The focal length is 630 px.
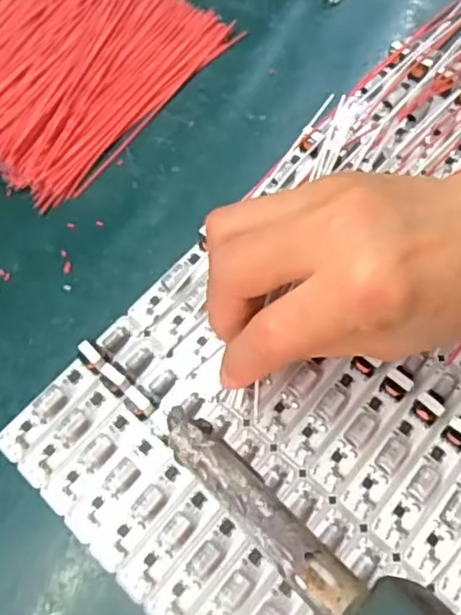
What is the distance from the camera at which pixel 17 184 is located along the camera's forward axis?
1.041 ft

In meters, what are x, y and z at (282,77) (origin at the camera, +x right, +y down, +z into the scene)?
(0.029, -0.130, 0.340)

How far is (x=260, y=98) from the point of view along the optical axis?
0.336 m

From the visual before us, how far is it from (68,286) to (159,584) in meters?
0.133

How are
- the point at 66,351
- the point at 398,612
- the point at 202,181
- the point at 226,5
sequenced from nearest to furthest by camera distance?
the point at 398,612, the point at 66,351, the point at 202,181, the point at 226,5

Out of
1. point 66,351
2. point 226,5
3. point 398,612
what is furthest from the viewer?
point 226,5

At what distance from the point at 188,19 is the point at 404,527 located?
0.939 ft

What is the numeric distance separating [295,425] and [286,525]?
0.331 ft

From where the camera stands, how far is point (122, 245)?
0.997 ft

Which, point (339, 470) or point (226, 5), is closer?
point (339, 470)

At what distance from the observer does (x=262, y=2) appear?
1.187 feet

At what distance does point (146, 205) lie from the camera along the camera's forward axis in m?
0.312

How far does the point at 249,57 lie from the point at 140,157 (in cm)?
9.0

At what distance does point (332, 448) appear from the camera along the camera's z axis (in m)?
0.259

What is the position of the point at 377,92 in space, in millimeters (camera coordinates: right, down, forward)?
(78, -115, 320)

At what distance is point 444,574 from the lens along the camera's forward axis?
9.43 inches

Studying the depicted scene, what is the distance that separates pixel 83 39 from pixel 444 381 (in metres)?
0.257

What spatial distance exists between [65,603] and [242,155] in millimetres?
213

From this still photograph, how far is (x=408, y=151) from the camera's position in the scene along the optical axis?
1.017ft

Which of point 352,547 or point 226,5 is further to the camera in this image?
point 226,5

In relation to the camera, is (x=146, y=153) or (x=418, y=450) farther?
(x=146, y=153)

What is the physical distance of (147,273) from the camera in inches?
11.62

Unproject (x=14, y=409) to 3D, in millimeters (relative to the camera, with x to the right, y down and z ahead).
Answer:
(-92, 42, 275)
